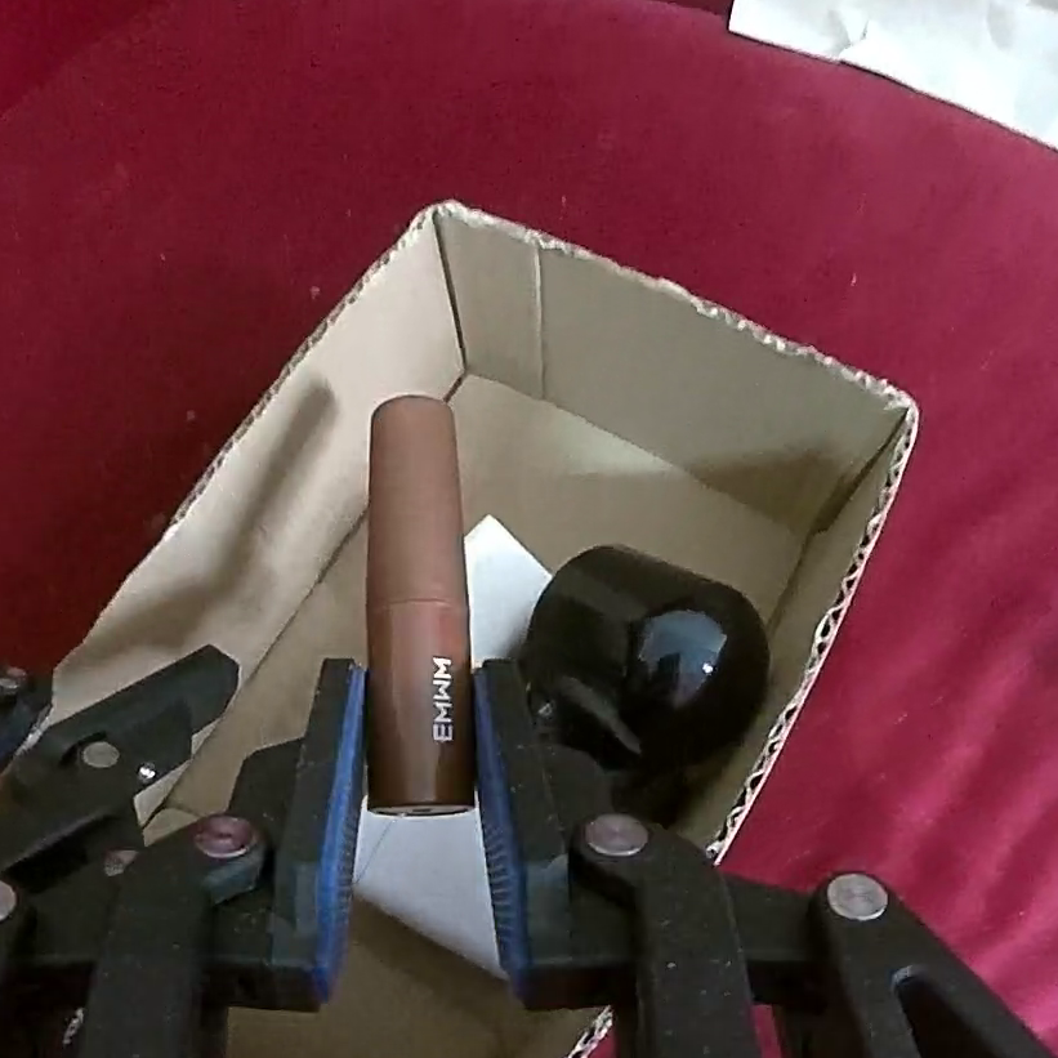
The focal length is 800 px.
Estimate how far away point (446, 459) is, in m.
0.14
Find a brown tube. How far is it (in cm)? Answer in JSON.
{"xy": [422, 727], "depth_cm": 11.4}
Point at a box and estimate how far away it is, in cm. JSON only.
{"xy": [615, 407], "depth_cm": 20.5}
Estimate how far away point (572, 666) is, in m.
0.15
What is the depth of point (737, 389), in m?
0.17
